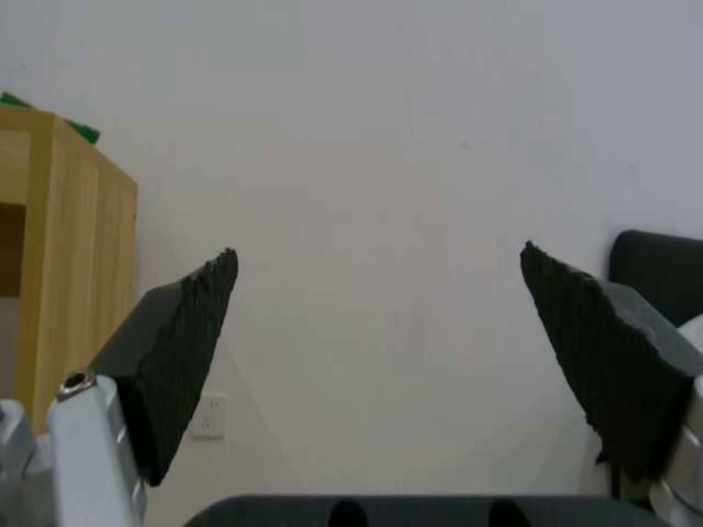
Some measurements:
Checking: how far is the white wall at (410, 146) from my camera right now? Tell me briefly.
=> The camera sees the white wall at (410, 146) at a depth of 110.3 cm.
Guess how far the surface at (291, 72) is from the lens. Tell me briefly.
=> In camera coordinates, the surface at (291, 72) has a depth of 101.2 cm.
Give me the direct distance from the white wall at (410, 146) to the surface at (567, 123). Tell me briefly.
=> The distance of the white wall at (410, 146) from the surface at (567, 123) is about 59.4 cm.
